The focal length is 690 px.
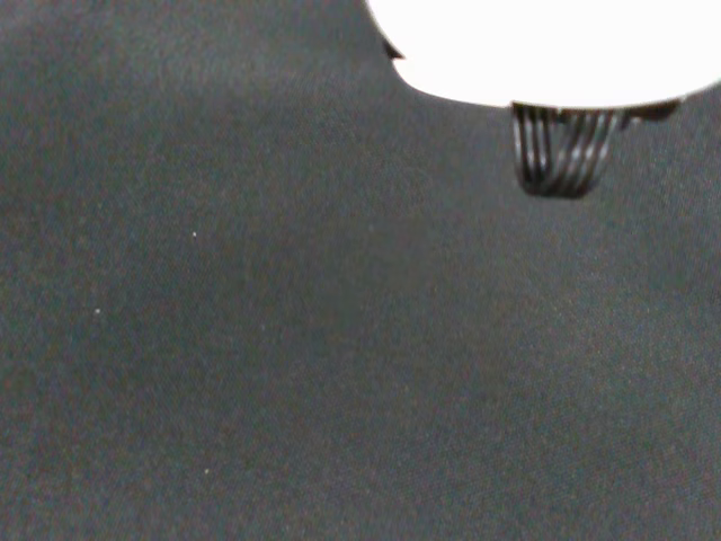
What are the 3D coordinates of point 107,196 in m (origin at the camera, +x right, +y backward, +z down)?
(-0.063, -0.170, -0.018)

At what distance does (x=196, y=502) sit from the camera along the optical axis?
151 millimetres

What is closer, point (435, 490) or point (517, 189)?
point (435, 490)

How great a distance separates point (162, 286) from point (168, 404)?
0.028 m

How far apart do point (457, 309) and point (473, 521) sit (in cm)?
4.8

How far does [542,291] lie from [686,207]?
0.150 feet

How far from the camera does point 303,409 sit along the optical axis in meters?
0.158

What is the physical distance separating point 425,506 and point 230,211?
0.275 ft

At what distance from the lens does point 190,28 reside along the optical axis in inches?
7.28

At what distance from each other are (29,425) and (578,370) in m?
0.126

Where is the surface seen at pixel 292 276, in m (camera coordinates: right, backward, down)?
(-0.017, -0.167, 0.001)

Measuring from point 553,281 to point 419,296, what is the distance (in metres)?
0.034

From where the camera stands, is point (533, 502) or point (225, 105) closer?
point (533, 502)

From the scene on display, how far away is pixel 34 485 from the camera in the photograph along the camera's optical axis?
15.0cm

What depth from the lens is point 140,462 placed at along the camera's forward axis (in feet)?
0.500

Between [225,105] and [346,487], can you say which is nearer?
[346,487]

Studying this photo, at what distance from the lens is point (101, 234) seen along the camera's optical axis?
0.548ft

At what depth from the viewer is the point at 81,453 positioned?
152 mm

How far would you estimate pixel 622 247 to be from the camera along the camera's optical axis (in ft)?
0.576

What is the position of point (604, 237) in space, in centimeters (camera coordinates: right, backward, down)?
(6.1, -17.6, -0.9)

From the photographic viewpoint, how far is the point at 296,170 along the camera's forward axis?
0.176 metres
